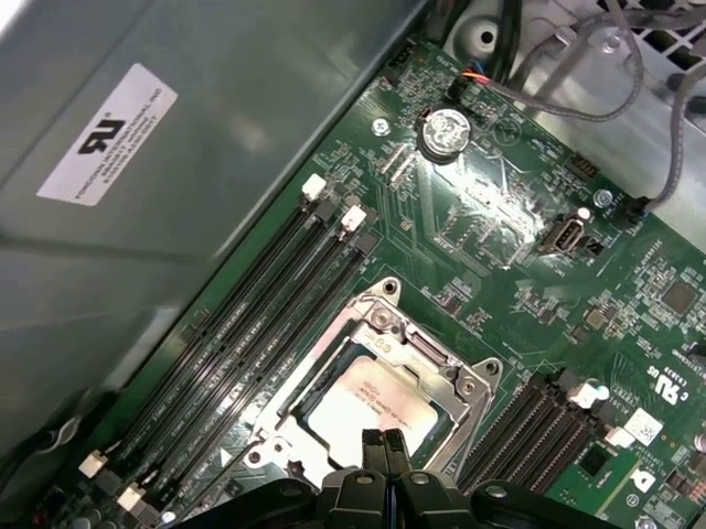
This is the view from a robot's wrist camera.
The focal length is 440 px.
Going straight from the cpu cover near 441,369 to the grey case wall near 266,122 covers 118 mm.
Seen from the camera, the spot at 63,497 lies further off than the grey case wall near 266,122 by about 52 mm.
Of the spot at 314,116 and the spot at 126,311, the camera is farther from the spot at 314,116.
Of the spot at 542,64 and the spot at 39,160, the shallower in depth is the spot at 39,160.
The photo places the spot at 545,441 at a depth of 182 mm.
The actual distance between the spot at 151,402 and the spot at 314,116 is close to 140 mm.
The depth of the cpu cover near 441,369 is 183 mm.
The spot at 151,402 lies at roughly 189 mm from the camera.
